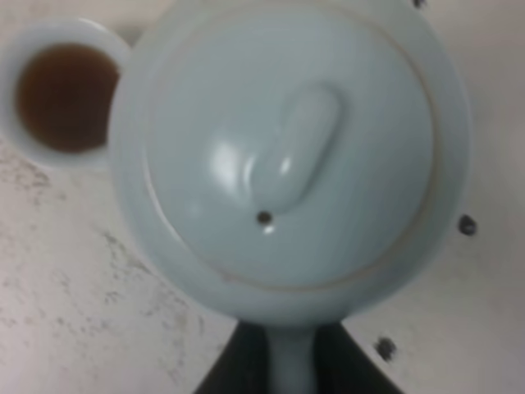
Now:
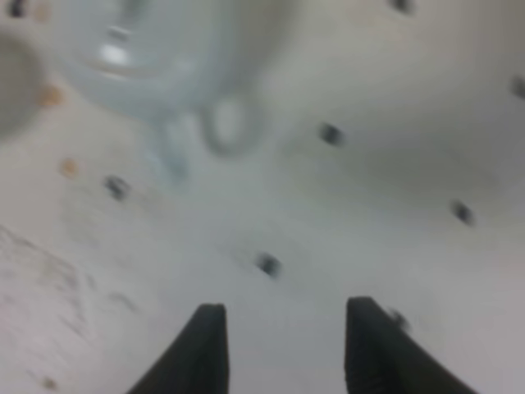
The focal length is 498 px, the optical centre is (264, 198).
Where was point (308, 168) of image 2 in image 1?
[442, 257]
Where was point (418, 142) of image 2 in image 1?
out of view
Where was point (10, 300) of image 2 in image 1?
[105, 324]
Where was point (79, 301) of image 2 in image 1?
[180, 341]
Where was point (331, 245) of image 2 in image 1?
[446, 339]
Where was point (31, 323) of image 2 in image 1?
[122, 354]
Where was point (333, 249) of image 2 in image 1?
[447, 342]
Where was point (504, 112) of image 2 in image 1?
out of view
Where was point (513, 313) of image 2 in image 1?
out of view
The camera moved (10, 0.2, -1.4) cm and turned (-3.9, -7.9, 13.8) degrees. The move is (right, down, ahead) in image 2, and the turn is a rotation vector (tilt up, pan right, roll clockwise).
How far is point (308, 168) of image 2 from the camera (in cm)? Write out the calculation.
Same point in image 1: (442, 257)
Lens distortion: small
With the camera's turn undone = (442, 257) rotated by (3.9, 7.9, -13.8) degrees = (528, 170)
Parallax in x = 528 - 308 = 220 px
Pixels from centre = 528 - 264 = 264 px
Depth = (focal length × move right - pixels from centre × move ahead) / parallax = (498 × 10 - 264 × (-1.4)) / 220 = (4980 - (-369.6)) / 220 = 5349.6 / 220 = 24.3 cm
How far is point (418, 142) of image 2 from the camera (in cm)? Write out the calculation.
Same point in image 1: out of view, so can't triangulate
Depth ≈ 24.5 cm
